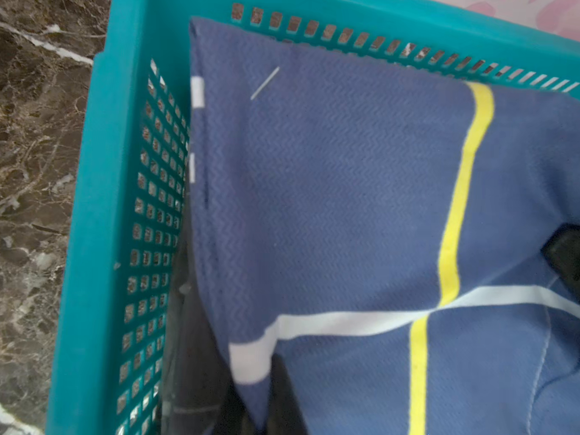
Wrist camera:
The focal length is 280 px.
<question>Please tell me the depth of the spot at x=17, y=206 as seen from the camera.
A. 46.5 cm
B. 28.0 cm
C. 16.9 cm</question>
<answer>C. 16.9 cm</answer>
<question>how far is the spot at x=540, y=259 from the spot at x=17, y=206 in real life
A. 14.2 cm
B. 30.8 cm</question>
<answer>B. 30.8 cm</answer>
<question>From the camera's viewpoint, is the spot at x=555, y=90 closer in than the spot at x=444, y=142?
A. Yes
B. No</question>
<answer>B. No</answer>
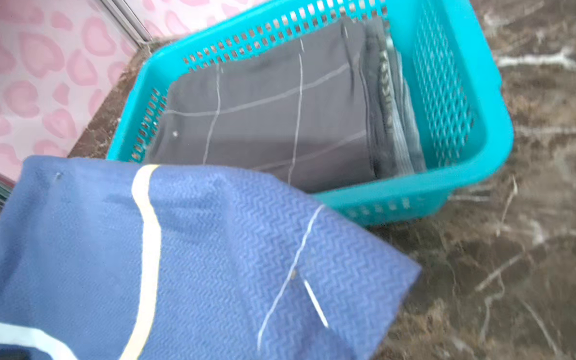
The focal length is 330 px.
<question>Please tell me the depth of the spot at x=506, y=344 as seen from the camera.
A. 22.4 cm
B. 130.0 cm
C. 40.3 cm
D. 72.4 cm</question>
<answer>A. 22.4 cm</answer>
<question>how far is the spot at x=326, y=181 from the spot at x=247, y=55 in real life
A. 5.2 cm
B. 22.3 cm
C. 10.7 cm</question>
<answer>B. 22.3 cm</answer>
<question>From the camera's viewpoint, is the spot at x=247, y=55 closer in than the spot at x=169, y=197?
A. No
B. Yes</question>
<answer>A. No</answer>
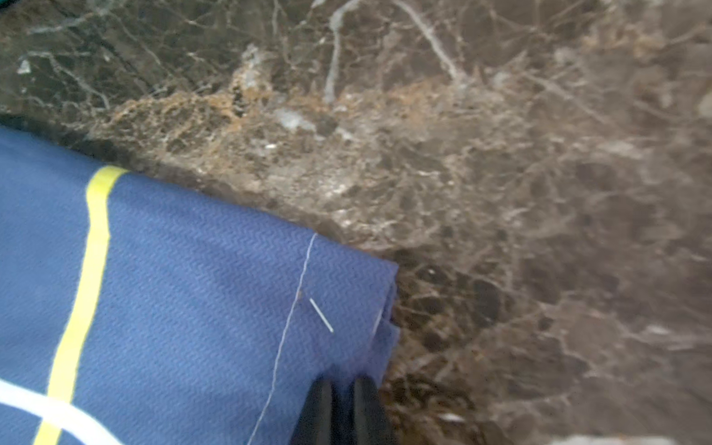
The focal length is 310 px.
<question>Please tell me the depth of the spot at x=626, y=395 as seen from the camera.
A. 1.0 cm
B. 4.5 cm
C. 9.2 cm
D. 2.2 cm</question>
<answer>C. 9.2 cm</answer>
<question>how far is the spot at x=626, y=395 from the spot at x=701, y=58 in real life
A. 28.6 cm
B. 19.8 cm
C. 9.5 cm
D. 13.7 cm</question>
<answer>C. 9.5 cm</answer>
<question>From the camera's viewpoint, is the spot at x=97, y=57 closer in than the spot at x=259, y=382?
A. Yes
B. No</question>
<answer>B. No</answer>
